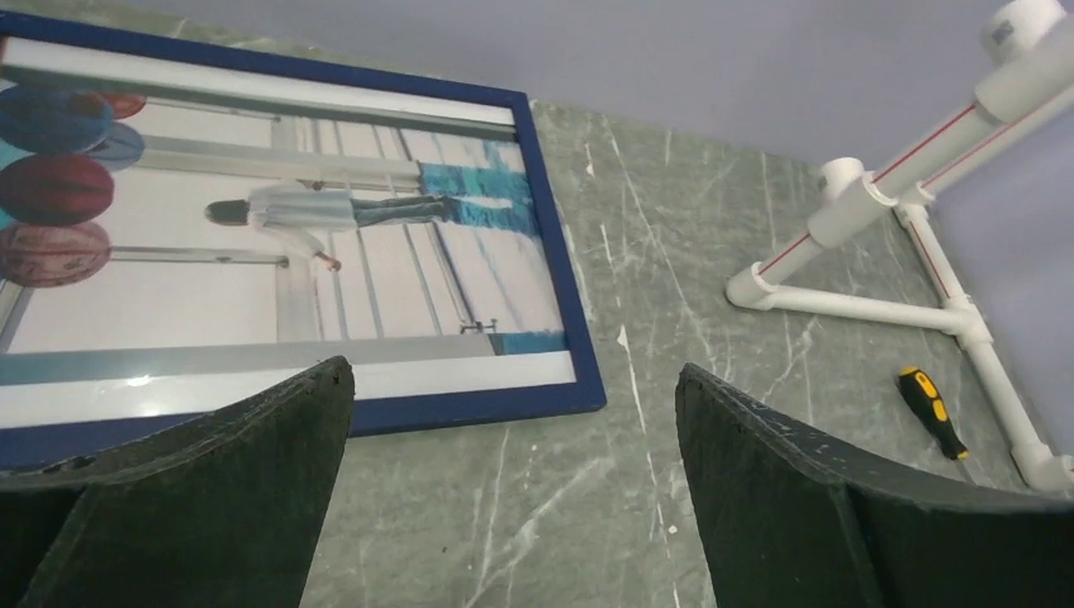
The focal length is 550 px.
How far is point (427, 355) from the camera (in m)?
0.41
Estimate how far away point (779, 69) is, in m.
0.61
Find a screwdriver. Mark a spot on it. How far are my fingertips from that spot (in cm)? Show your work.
Where the fingertips would meet: pixel (513, 371), depth ≈ 14.9 cm
Screwdriver: pixel (918, 392), depth ≈ 58.3 cm
Forward = object depth - fingertip depth = 58.3 - 14.9 = 43.4 cm
Right of the fingertips ≈ 41.9 cm
Down from the fingertips ≈ 7.4 cm
Straight-line distance = √(forward² + right² + down²) = √(43.4² + 41.9² + 7.4²) = 60.8 cm
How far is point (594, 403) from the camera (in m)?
0.43
